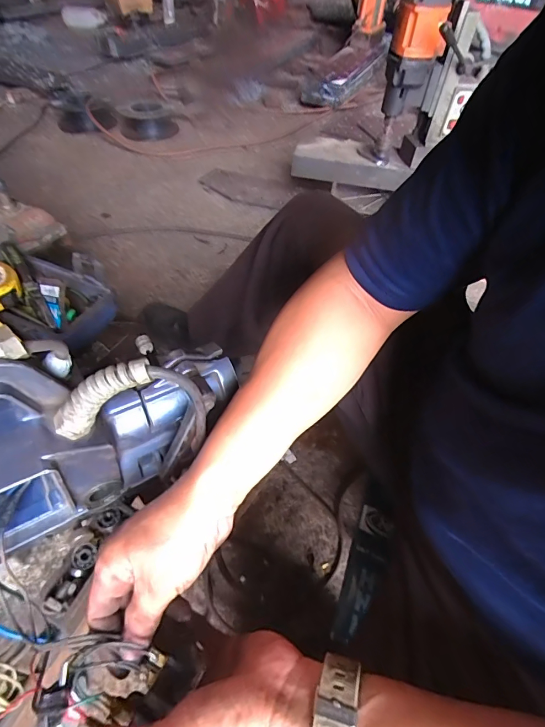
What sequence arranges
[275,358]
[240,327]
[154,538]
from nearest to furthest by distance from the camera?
[154,538] < [275,358] < [240,327]

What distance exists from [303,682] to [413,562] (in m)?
0.185

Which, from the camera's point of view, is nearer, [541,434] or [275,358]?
[541,434]

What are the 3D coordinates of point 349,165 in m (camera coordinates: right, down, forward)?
(0.246, -0.638, 1.256)

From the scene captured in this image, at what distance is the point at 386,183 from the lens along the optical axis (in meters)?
1.280

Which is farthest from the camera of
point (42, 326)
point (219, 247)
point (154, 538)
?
point (219, 247)

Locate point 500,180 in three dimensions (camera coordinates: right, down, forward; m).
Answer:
(0.133, -0.108, 0.230)

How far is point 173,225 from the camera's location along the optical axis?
1300 mm

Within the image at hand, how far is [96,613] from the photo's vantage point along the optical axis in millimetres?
306

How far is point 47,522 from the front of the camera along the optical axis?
13.40 inches

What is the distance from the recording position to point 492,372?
268 mm

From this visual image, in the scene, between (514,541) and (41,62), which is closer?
(514,541)

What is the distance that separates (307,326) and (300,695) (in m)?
0.256

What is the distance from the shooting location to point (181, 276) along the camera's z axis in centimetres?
112.8

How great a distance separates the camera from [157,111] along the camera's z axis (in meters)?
1.787

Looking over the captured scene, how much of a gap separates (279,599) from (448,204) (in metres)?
0.647

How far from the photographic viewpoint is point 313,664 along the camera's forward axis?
0.281m

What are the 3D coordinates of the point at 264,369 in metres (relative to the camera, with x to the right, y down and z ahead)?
(-0.007, 0.004, 0.358)

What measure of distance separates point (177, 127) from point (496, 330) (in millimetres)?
2044

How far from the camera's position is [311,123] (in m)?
1.843

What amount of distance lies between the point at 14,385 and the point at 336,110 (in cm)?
210.1

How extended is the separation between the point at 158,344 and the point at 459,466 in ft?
2.569

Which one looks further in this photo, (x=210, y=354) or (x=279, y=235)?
(x=279, y=235)
